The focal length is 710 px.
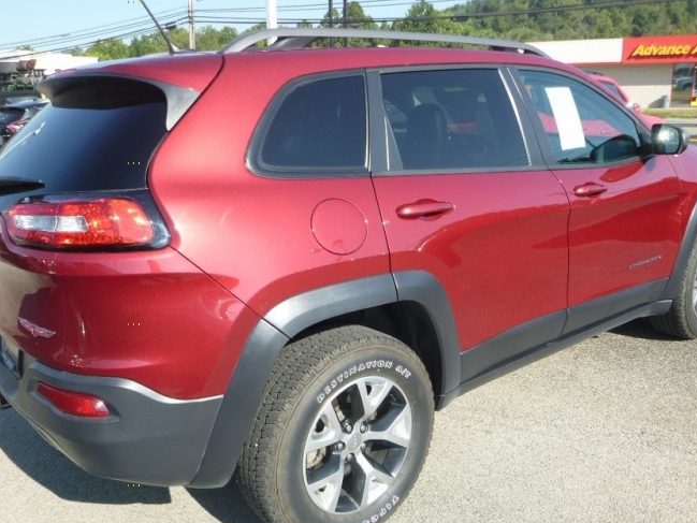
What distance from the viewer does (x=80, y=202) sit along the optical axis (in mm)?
2140

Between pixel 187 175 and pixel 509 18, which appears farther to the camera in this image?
pixel 509 18

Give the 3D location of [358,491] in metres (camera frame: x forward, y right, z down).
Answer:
(2.65, 0.04, 0.87)

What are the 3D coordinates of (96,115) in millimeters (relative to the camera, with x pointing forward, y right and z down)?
(2479, -888, -513)

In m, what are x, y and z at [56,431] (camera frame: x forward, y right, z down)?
(2.26, -0.94, 0.55)

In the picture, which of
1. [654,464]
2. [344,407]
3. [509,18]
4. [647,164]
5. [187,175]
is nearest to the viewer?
[187,175]

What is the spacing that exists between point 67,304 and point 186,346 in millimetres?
383

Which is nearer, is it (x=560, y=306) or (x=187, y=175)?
(x=187, y=175)

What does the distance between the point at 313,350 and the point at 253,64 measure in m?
1.03

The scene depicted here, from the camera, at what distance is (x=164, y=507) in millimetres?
2941

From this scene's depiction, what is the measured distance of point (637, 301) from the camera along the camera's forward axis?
3957 millimetres

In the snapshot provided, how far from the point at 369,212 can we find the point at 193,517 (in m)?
1.44

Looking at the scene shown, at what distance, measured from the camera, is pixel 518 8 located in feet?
237

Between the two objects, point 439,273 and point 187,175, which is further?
point 439,273

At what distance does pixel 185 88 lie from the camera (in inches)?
92.4

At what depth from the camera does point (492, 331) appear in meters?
3.10

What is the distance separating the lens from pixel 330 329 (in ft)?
8.56

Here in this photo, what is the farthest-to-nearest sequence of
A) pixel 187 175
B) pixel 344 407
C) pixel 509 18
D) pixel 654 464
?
pixel 509 18 → pixel 654 464 → pixel 344 407 → pixel 187 175

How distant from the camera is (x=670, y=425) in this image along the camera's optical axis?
3.47m

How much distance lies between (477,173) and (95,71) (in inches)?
61.9

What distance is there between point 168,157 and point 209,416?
0.84 m

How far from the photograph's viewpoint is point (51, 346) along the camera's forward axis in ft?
7.33

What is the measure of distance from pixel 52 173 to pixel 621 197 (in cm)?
272
